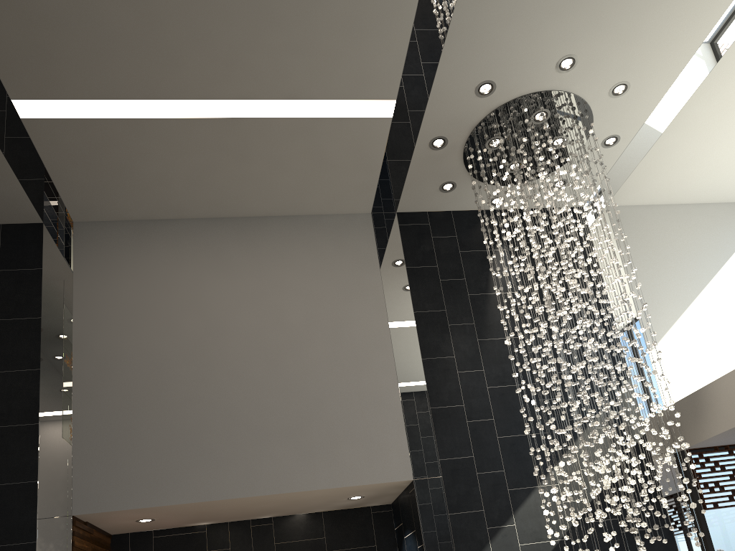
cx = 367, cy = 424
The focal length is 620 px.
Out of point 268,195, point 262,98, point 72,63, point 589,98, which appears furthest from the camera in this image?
point 268,195

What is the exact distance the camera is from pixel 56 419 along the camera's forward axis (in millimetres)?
5888

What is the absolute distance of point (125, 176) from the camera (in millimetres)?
6020

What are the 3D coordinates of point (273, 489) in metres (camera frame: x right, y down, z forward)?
(-0.90, 0.63, 5.96)

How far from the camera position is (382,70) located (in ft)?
17.2

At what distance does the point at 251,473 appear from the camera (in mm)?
5980

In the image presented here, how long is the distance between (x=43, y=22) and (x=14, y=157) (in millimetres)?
1518

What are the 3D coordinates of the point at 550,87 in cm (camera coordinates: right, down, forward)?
(167, -308, 566)

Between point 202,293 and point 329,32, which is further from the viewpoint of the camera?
point 202,293

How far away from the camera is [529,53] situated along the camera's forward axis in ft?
17.3

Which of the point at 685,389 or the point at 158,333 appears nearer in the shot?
the point at 158,333

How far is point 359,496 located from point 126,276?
3.35 metres

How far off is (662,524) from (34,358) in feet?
21.4

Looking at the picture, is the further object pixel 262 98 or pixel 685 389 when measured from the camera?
pixel 685 389

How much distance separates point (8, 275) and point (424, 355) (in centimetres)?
433

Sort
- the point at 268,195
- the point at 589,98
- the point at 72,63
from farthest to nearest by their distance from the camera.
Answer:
the point at 268,195, the point at 589,98, the point at 72,63

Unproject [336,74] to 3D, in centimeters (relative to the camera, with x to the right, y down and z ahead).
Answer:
(-26, -295, 521)

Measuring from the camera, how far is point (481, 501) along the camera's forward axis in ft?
20.3

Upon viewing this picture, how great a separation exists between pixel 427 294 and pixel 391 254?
622mm

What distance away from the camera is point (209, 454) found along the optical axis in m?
5.98

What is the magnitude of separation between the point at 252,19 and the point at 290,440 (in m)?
3.54

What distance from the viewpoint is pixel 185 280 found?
21.4 ft

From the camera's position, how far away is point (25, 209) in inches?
247
